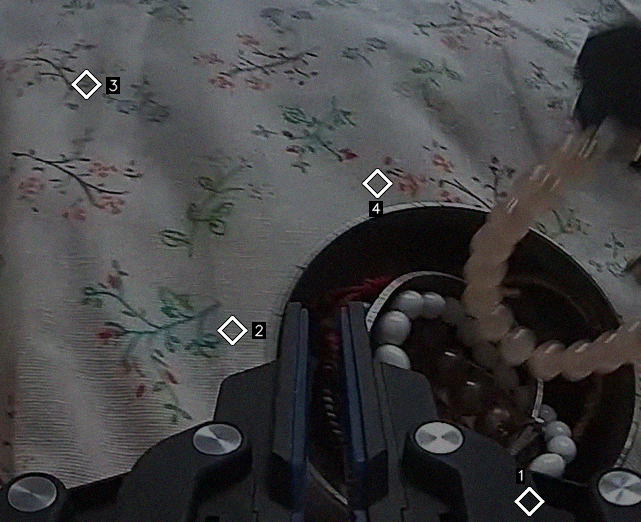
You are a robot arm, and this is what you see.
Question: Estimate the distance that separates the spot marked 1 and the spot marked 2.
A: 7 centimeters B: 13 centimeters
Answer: B

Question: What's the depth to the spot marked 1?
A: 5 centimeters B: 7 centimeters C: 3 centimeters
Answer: B

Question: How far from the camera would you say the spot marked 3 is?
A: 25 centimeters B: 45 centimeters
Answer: A

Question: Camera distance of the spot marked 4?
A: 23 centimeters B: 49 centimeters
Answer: A

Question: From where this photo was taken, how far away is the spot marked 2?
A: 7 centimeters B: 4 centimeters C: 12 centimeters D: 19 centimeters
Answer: D

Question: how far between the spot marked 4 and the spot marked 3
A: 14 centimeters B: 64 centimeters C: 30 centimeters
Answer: A

